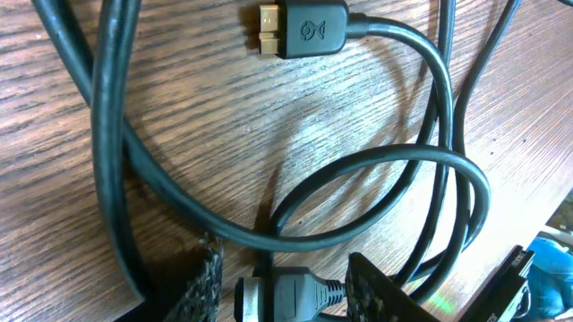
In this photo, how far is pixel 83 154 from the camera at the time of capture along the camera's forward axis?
6.6 centimetres

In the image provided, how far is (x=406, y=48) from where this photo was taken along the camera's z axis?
121 millimetres

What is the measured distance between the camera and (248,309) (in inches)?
3.48

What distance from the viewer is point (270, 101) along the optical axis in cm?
9.1

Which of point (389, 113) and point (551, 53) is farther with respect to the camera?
point (551, 53)

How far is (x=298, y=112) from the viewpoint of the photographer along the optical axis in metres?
0.099

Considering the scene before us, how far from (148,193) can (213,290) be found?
0.112ft

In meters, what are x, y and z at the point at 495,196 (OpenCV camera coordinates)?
(0.191, 0.032, 0.263)

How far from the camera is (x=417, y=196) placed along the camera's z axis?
170 millimetres

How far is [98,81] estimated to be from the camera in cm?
5.8

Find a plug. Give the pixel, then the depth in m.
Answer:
[282, 295], 0.093 m

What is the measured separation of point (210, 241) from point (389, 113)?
92 millimetres

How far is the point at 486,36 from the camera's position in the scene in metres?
0.158

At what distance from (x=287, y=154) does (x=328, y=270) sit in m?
0.070

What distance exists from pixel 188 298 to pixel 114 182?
0.102 feet

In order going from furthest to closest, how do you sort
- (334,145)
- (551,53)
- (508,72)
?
(551,53) > (508,72) > (334,145)

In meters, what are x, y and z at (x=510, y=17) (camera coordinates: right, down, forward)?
(0.123, -0.079, 0.157)

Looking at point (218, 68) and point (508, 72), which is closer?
point (218, 68)
